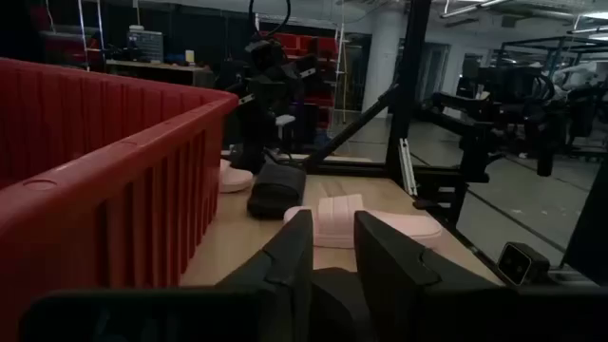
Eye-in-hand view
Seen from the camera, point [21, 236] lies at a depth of 108 mm.
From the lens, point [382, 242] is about 78 mm away.
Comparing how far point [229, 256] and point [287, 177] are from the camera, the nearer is point [229, 256].
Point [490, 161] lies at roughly 887 mm from the camera.
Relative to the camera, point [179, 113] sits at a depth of 530 mm.
